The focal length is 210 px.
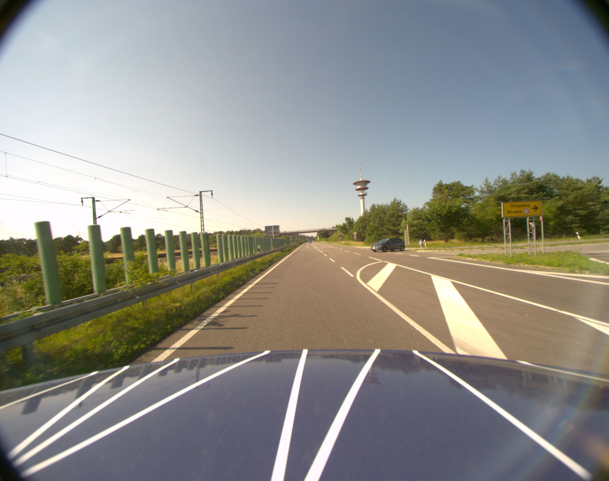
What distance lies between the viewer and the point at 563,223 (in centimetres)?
3600

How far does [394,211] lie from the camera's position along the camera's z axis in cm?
5525

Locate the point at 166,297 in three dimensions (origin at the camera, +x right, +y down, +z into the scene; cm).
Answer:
(-324, 128, 497)

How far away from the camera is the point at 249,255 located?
1357 cm

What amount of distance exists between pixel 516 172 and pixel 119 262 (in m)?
57.3

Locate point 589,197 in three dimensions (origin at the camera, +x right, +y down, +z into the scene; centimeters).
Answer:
(4612, -728, 3471)

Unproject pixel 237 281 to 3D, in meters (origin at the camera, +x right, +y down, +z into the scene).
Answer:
(-2.71, 1.52, 8.45)

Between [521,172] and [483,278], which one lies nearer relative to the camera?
[483,278]

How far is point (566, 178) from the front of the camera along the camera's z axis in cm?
3771

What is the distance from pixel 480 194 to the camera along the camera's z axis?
120 ft

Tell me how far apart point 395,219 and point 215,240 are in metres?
54.2

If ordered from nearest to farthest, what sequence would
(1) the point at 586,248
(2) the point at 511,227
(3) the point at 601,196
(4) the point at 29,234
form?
1. (4) the point at 29,234
2. (1) the point at 586,248
3. (2) the point at 511,227
4. (3) the point at 601,196

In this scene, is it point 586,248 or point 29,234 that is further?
point 586,248

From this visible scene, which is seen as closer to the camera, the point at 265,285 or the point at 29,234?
the point at 29,234

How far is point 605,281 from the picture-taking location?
700 centimetres

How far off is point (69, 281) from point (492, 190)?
161ft

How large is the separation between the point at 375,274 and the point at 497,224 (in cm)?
3418

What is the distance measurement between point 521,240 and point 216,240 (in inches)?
1670

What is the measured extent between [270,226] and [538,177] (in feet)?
155

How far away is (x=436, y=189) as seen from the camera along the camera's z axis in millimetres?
65655

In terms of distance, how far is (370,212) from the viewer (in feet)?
234

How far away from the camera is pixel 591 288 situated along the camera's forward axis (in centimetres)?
633

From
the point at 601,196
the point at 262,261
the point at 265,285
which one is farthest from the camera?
the point at 601,196
